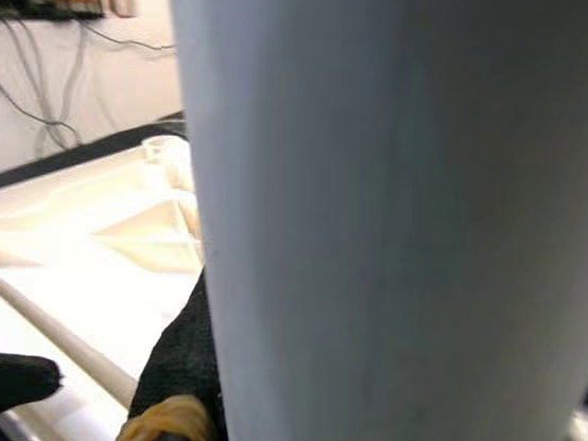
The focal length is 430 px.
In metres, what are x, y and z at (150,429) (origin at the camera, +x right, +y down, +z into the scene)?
(-0.022, 0.032, 0.066)

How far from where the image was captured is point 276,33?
0.043 meters

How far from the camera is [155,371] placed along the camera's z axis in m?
0.070

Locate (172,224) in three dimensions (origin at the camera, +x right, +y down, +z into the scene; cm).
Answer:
(-11.4, 0.3, 40.4)

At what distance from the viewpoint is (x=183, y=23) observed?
5.0 centimetres

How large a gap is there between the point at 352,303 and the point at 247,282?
0.014 meters

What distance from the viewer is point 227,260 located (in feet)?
0.188

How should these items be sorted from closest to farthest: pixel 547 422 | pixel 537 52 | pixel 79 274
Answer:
pixel 537 52
pixel 547 422
pixel 79 274

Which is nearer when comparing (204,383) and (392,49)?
(392,49)

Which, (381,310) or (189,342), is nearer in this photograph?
(381,310)

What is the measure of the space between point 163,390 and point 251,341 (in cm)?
2.0

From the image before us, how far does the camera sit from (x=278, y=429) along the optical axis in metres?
0.065

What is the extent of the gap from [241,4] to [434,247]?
0.109 ft

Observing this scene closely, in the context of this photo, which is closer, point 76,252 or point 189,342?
point 189,342

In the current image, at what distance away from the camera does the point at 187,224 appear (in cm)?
40.2

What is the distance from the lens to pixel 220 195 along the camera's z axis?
0.054 metres

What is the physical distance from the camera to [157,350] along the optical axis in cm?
7.2

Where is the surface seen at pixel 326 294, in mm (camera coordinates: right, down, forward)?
(4, 9, 52)

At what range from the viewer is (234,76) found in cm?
4.7

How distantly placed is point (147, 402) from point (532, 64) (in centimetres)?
7.0

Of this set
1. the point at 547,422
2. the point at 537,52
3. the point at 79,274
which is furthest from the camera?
the point at 79,274

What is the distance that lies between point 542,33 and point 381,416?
0.050 meters
